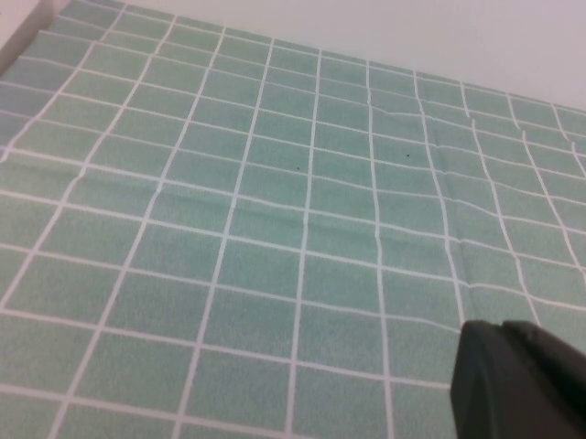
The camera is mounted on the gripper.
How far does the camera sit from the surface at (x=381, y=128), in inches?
Around 19.4 inches.

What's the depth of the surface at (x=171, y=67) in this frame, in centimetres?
I'd estimate 49.4 centimetres.

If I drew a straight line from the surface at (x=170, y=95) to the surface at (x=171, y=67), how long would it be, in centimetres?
Straight line: 4.7 centimetres.

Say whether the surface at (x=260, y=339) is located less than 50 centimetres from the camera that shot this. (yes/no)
Yes

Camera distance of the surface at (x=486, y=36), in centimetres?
It's about 57.4 centimetres away.

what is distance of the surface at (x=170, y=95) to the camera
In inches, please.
The camera is 18.1 inches from the surface at (x=170, y=95).

